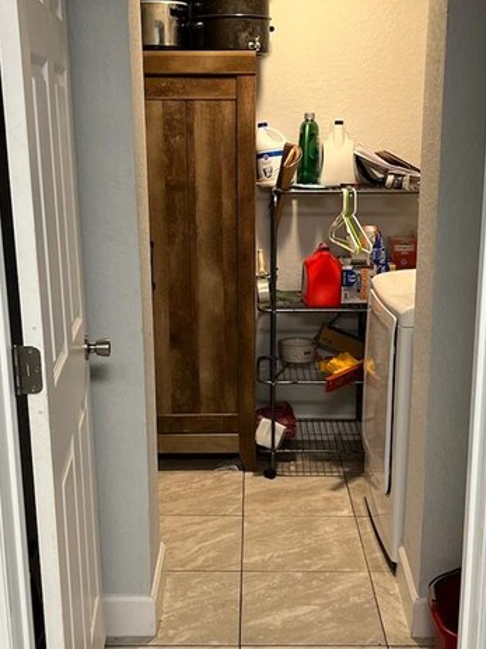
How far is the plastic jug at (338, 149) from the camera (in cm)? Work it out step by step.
Endpoints: (338, 119), (338, 186)
Actual size ≈ 28.6 cm
Apparent size = 186 - 119 = 67 px
Focal length ≈ 880 px
Depth = focal length * actual size / apparent size = 880 * 28.6 / 67 = 375.6 cm
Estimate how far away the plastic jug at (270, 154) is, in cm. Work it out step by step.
Endpoints: (266, 122), (264, 186)
Actual size ≈ 26.2 cm
Apparent size = sqrt((266 - 264)^2 + (186 - 122)^2) = 64 px
Depth = focal length * actual size / apparent size = 880 * 26.2 / 64 = 360.2 cm
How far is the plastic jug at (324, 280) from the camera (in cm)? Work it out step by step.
Endpoints: (322, 244), (321, 309)
Actual size ≈ 27.0 cm
Apparent size = sqrt((322 - 321)^2 + (309 - 244)^2) = 65 px
Depth = focal length * actual size / apparent size = 880 * 27.0 / 65 = 365.5 cm
